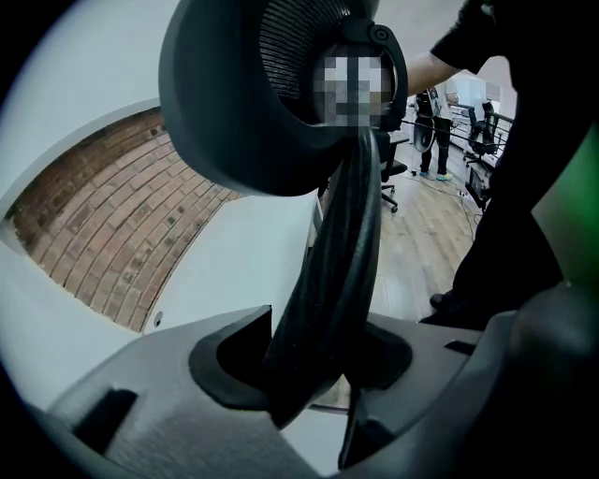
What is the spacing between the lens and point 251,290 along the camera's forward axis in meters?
0.350

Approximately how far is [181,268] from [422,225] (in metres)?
1.808

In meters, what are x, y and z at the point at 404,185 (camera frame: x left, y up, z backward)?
(-1.369, 0.675, -1.576)

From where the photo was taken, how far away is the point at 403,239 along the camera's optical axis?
1099 mm

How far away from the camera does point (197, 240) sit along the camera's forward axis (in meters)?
0.617

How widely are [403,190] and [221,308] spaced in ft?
6.825

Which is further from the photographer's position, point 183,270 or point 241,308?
point 183,270

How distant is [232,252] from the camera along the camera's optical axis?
1.569ft

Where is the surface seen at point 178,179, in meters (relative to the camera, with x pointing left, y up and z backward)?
(0.640, 0.299, -0.569)

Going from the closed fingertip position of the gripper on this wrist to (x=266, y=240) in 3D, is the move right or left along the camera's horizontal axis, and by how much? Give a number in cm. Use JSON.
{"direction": "left", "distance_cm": 12.6}

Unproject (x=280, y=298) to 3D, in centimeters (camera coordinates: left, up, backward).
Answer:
(5.0, -14.8, -31.5)

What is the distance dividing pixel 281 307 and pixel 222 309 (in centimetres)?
17.6

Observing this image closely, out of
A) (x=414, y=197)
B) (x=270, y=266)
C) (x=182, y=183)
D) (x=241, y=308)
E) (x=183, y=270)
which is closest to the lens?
(x=241, y=308)

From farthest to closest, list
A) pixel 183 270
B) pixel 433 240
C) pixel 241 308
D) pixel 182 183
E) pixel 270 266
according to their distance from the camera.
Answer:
pixel 433 240 → pixel 182 183 → pixel 183 270 → pixel 270 266 → pixel 241 308

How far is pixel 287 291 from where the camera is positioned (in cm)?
32.3

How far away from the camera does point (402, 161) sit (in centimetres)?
201.1

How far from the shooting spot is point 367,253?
7.6cm

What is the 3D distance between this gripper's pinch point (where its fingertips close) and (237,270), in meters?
0.368

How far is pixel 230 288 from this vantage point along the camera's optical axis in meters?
0.371

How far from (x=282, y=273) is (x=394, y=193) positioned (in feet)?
5.911

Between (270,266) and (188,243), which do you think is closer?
(270,266)

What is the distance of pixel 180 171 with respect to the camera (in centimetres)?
57.6

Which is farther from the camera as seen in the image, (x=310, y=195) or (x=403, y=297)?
(x=403, y=297)

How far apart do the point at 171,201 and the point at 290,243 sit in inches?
25.31

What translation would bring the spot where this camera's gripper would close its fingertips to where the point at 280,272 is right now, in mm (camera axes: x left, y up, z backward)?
(64, -43, -256)

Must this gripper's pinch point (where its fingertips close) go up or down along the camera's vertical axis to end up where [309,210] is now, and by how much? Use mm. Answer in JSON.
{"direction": "up", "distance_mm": 148}

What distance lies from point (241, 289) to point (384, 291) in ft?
3.097
